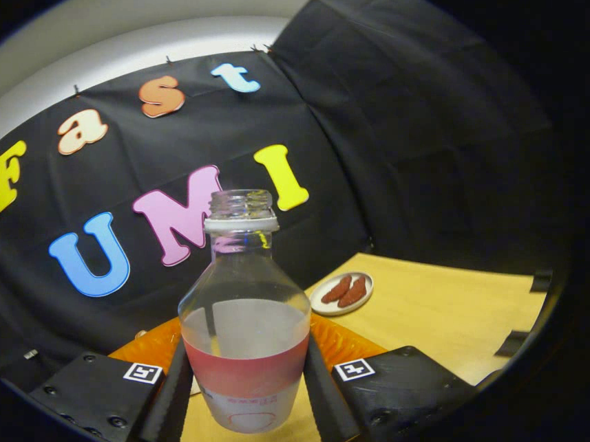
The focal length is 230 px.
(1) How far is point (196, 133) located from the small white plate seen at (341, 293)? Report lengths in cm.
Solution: 83.1 cm
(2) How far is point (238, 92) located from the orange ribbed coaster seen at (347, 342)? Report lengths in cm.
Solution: 108.9 cm
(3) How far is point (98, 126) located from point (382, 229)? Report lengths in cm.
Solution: 140.1 cm
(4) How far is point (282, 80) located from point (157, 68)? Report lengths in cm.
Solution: 64.5 cm
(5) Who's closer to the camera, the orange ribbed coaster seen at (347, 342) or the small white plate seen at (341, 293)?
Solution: the orange ribbed coaster
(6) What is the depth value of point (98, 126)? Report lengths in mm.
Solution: 535 mm
